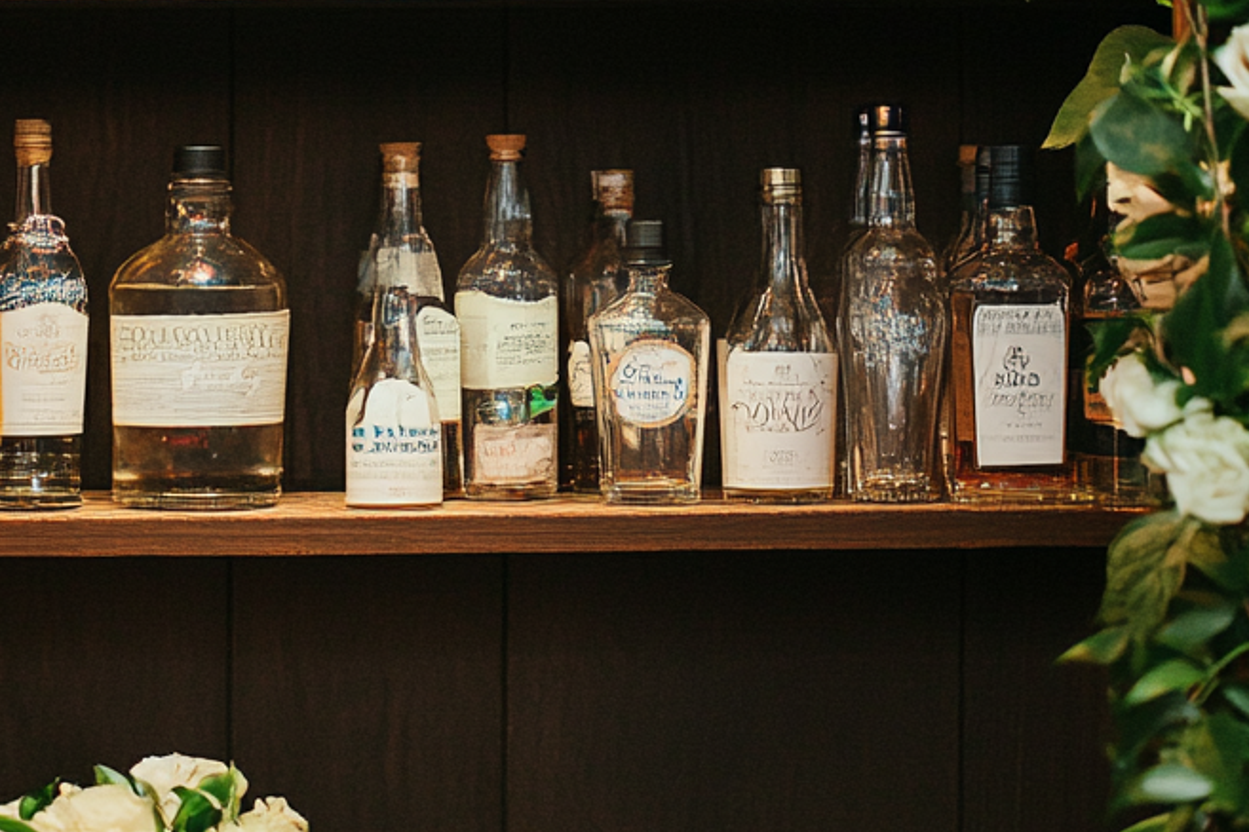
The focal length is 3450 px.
### Quick one: depth of the clear glass bottle at (29, 346)?
1: 3.94 m
2: 2.65 m
3: 1.78 m
2

### For the log: distance between the spot at (310, 631) and the clear glass bottle at (29, 346)?
1: 0.53 m
2: 0.36 m
3: 0.78 m
2

### Guess how far the spot at (453, 346) is from the lens.
1: 2.70 m
2: 5.11 m
1

### Measure how far the spot at (415, 238) and the spot at (453, 346) are from each other.
1: 0.19 m
2: 0.10 m
2

### Need depth of the spot at (415, 238) from the camera.
1: 4.02 m
2: 2.75 m
3: 1.88 m
4: 5.87 m
2

### Estimate the camera's range to the spot at (903, 804).
1: 5.14 m
2: 2.80 m
3: 9.44 m
4: 1.53 m
2

